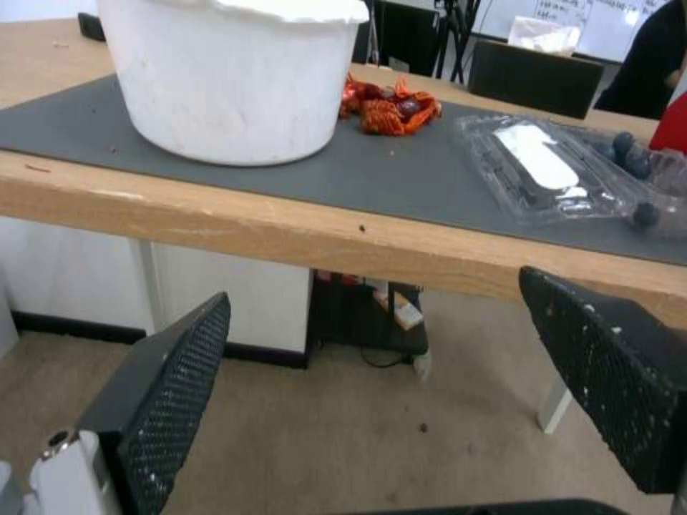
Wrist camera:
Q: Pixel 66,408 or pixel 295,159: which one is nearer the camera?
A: pixel 295,159
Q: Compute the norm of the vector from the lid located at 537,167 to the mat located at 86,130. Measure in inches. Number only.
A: 14.8
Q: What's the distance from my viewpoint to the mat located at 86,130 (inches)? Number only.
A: 11.0
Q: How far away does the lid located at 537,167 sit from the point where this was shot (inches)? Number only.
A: 11.7
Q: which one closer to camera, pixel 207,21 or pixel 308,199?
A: pixel 207,21
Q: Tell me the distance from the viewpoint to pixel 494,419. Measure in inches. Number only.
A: 44.9
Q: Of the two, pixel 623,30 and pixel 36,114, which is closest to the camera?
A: pixel 36,114
